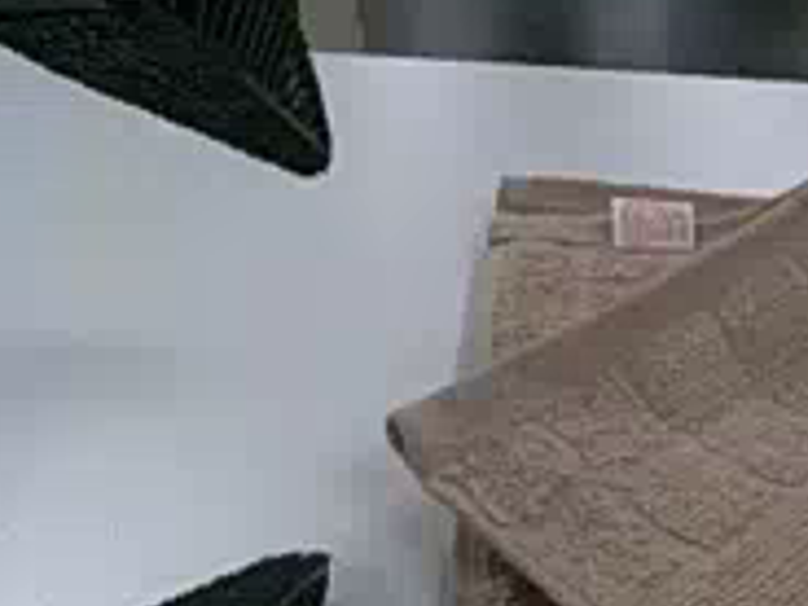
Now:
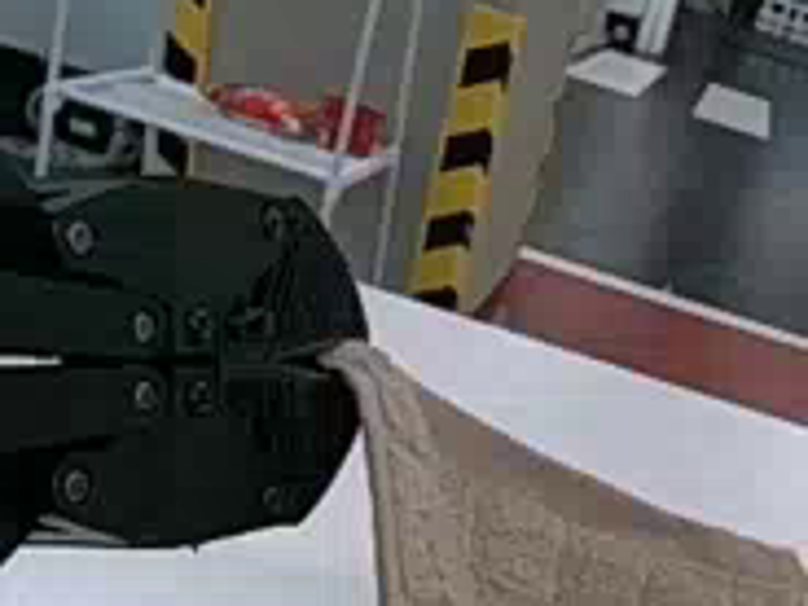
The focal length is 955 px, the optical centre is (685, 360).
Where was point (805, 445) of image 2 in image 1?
[704, 90]
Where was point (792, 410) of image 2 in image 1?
hidden
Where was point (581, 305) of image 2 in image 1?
hidden
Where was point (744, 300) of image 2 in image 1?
hidden
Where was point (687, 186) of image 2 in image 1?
[518, 4]
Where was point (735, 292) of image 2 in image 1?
hidden
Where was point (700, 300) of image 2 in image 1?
hidden
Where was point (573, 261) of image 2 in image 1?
hidden
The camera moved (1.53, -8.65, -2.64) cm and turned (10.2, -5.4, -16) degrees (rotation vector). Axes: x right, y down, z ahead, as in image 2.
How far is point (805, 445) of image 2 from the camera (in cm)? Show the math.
Same point in image 1: (704, 90)
Lens distortion: small
With the camera's turn undone = (704, 90) rotated by (-10.2, 5.4, 16) degrees = (840, 290)
Shift in y = 290 - 445 = -155 px
Pixels from centre = 290 - 360 = -70 px
Depth = (focal length * move down - pixels from centre * move ahead) / shift = (955 * (-8.65) - (-70) * (-2.64)) / (-155) = (-8260.75 - 184.8) / (-155) = -8445.55 / (-155) = 54.5 cm
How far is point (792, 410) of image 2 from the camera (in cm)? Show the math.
Same point in image 1: hidden, so can't triangulate
Estimated depth ~ 262.0 cm
